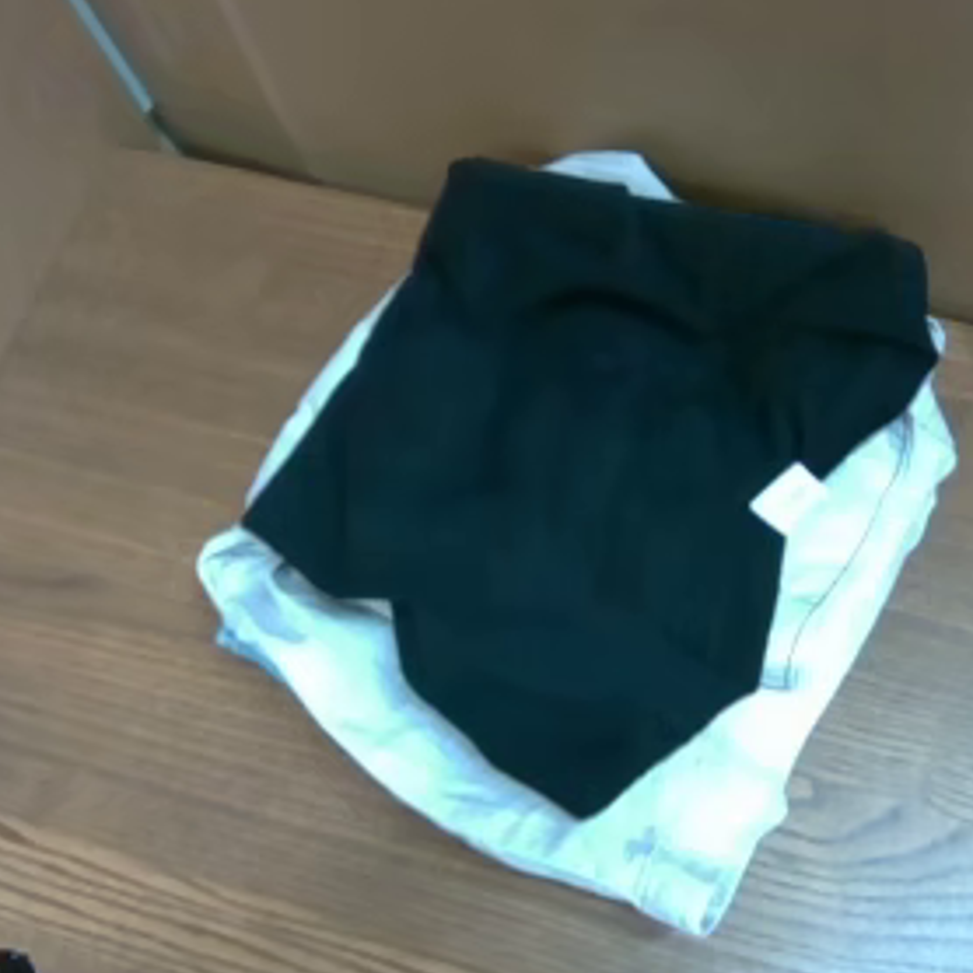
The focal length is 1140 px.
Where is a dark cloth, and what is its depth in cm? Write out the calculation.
Pixel: (638, 351)
Edges: (437, 709), (729, 215)
Apparent size = sqrt((729 - 437)**2 + (709 - 215)**2) = 574 px
Physical size ~ 23.8 cm
Depth = focal length * physical size / apparent size = 1140 * 23.8 / 574 = 47.3 cm
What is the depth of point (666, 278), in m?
0.47
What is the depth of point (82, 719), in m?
0.54
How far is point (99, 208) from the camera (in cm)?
64.8
